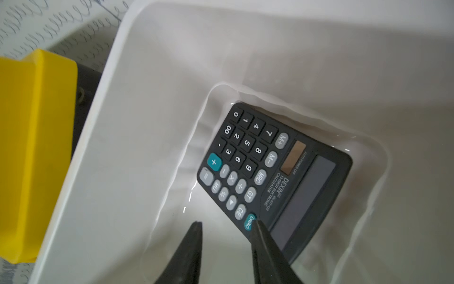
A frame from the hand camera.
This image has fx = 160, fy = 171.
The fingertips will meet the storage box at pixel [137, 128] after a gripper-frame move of 0.075 metres left, 0.035 metres up and 0.061 metres forward.
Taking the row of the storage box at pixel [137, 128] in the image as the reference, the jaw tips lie below it.
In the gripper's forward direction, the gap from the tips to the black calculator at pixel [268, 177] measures 0.063 metres.
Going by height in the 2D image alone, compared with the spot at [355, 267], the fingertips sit higher.
